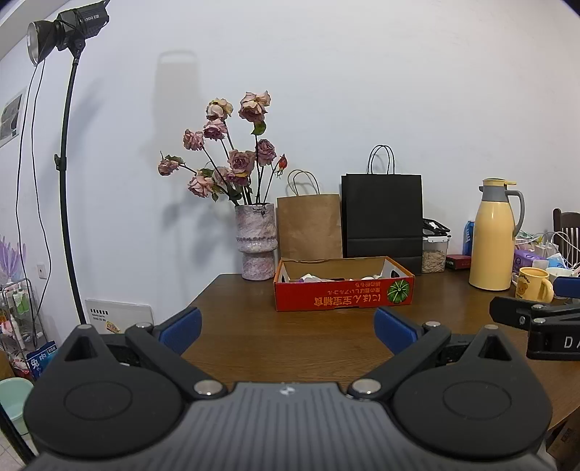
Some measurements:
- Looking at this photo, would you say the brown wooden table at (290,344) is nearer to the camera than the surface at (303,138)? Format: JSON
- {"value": true}
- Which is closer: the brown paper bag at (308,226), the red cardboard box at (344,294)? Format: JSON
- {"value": "red cardboard box"}
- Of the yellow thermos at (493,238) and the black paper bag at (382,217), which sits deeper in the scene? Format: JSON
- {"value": "black paper bag"}
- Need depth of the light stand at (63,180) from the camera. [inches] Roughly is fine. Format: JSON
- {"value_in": 25}
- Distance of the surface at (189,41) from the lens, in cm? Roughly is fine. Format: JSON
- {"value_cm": 84}
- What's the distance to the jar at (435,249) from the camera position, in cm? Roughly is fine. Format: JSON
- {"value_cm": 82}
